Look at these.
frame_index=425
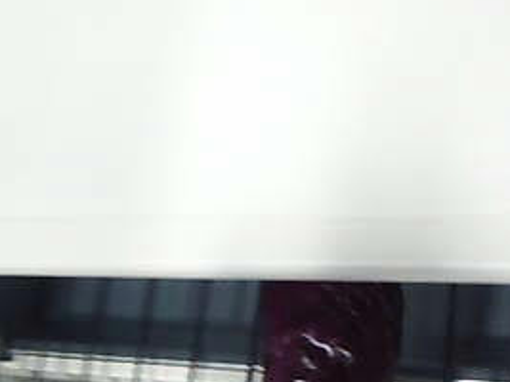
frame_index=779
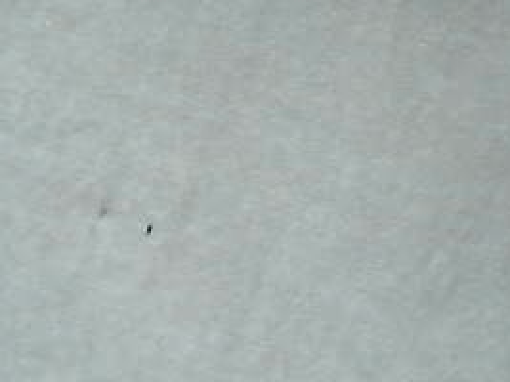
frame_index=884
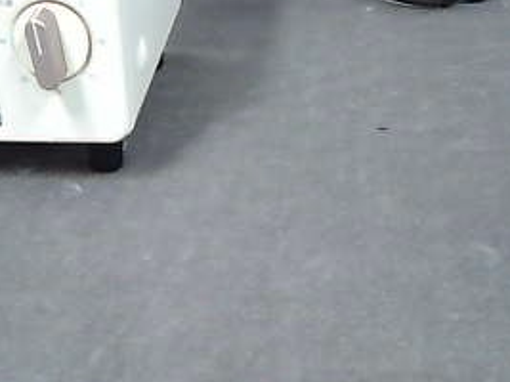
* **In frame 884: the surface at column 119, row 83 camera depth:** 16.1 inches
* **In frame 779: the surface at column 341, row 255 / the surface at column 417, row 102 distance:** 3.2 inches
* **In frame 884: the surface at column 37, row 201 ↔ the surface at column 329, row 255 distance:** 5.8 inches
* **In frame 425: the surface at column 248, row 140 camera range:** 7.6 inches
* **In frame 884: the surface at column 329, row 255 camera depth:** 15.2 inches
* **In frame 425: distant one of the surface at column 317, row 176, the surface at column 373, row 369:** the surface at column 373, row 369
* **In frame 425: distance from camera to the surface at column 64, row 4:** 9.2 inches
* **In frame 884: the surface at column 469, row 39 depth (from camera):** 24.5 inches
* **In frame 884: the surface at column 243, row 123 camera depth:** 19.9 inches
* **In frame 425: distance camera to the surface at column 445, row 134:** 7.0 inches
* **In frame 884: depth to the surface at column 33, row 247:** 15.3 inches
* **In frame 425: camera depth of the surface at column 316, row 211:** 7.1 inches
